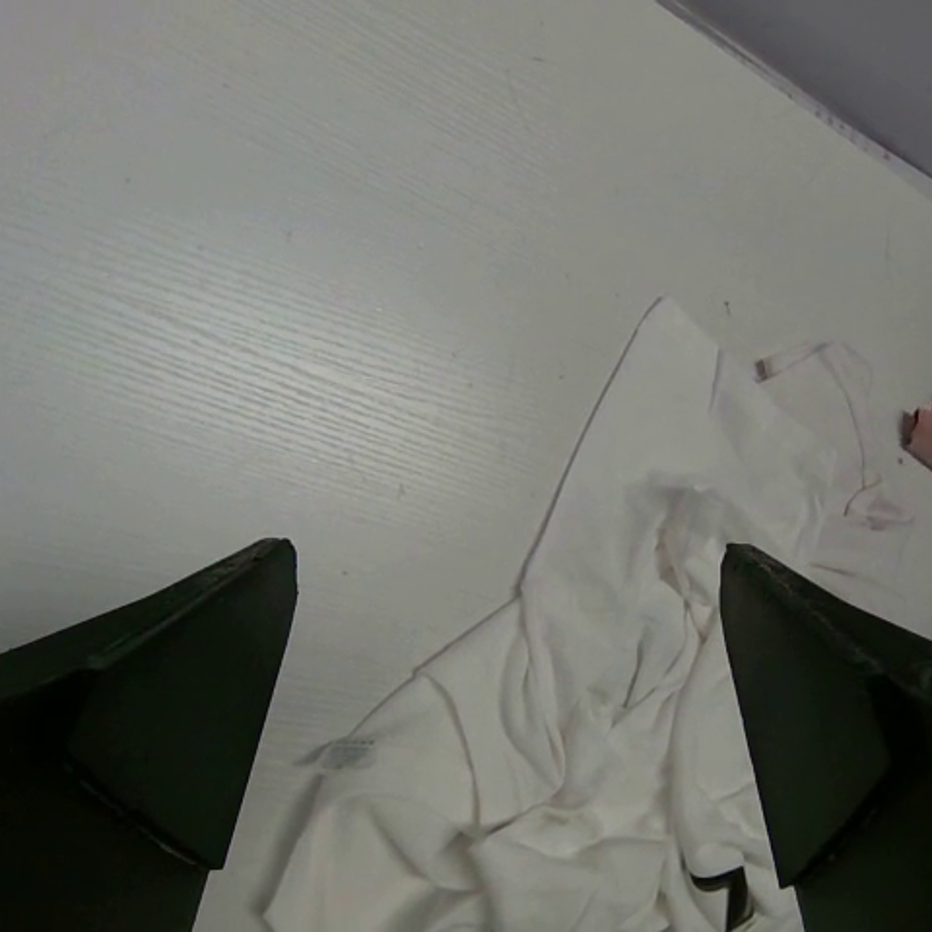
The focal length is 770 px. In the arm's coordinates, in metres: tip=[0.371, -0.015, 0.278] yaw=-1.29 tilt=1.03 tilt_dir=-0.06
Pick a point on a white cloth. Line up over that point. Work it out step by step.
White cloth: pixel (548, 781)
Where the gripper would land: (263, 531)
Offset right in the image: about 0.150 m
Offset up in the image: about -0.139 m
Image right, in the arm's axes = (cos(yaw), sin(yaw)) = (cos(-1.29), sin(-1.29)) = (0.277, -0.961)
Image up, in the arm's axes = (-sin(yaw), cos(yaw)) = (0.961, 0.277)
Move = offset right * image right + offset up * image up = 0.150 * (0.277, -0.961) + (-0.139) * (0.961, 0.277) = (-0.092, -0.183) m
New position = tip + move = (0.371, -0.015) + (-0.092, -0.183) = (0.279, -0.198) m
Distance to move = sqrt((-0.092)^2 + (-0.183)^2) = 0.205 m
Lined up before the move (within 0.02 m)? 0.205 >= 0.02, so no
